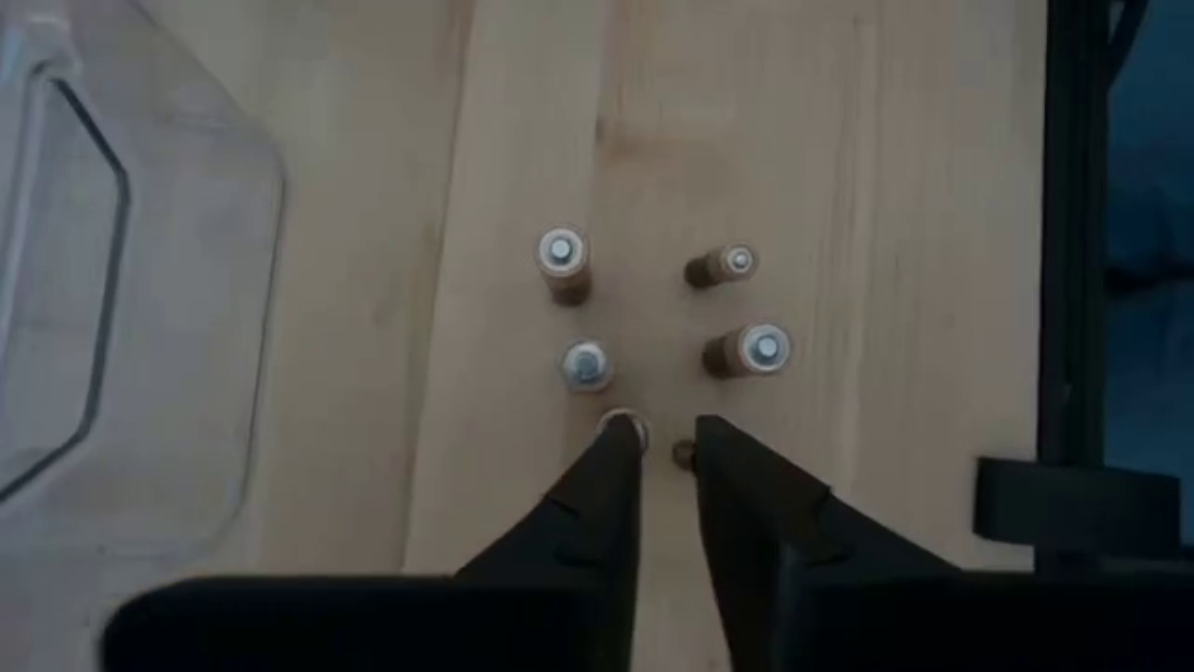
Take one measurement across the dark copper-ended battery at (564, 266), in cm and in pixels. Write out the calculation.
Real size ~ 1.2 cm
Opposite edges: (539, 270), (587, 264)
Apparent size = sqrt((587 - 539)**2 + (270 - 264)**2) = 48 px
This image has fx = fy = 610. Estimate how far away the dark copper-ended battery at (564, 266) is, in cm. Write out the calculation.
Distance = focal length * real size / apparent size = 610 * 1.2 / 48 = 15.2 cm
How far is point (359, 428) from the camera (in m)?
0.193
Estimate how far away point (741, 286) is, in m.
0.196
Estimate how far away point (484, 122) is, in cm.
20.2
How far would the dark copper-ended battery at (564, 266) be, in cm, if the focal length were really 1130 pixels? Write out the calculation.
Distance = focal length * real size / apparent size = 1130 * 1.2 / 48 = 28.2 cm
